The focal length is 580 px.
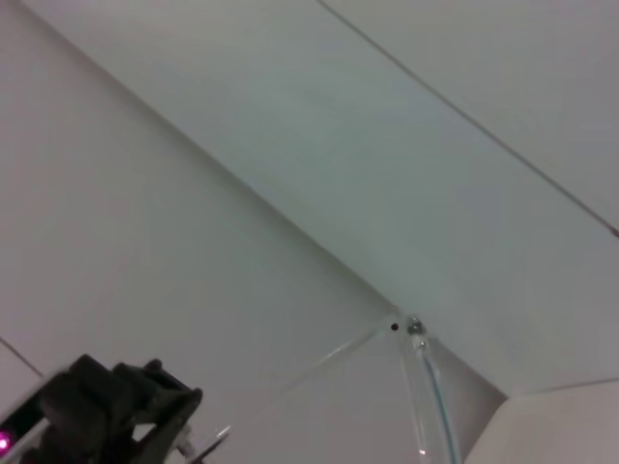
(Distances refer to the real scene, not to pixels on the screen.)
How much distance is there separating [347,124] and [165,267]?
0.31 m

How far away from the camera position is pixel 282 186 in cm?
64.1

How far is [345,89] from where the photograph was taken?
1.512 feet

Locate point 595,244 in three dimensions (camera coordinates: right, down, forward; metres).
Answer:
(0.198, 0.008, 0.419)

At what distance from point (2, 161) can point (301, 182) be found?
35.6 centimetres

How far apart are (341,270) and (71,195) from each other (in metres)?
0.33

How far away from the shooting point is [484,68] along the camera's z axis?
367 mm

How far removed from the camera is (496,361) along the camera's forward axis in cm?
63.0

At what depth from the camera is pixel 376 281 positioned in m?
0.67

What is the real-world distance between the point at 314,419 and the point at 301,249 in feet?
0.65

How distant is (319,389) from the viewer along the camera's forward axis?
2.224 feet

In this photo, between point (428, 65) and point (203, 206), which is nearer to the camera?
point (428, 65)

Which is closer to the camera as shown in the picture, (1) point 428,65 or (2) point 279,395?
(1) point 428,65

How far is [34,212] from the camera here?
0.68m

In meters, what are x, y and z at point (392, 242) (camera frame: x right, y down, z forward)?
(0.076, 0.009, 0.585)

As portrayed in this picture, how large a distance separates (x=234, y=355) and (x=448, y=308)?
24.7 cm

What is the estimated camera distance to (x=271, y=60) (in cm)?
49.4

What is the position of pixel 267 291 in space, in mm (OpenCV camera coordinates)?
(-58, 69, 695)

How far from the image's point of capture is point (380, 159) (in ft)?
1.64

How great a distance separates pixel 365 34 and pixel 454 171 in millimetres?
124
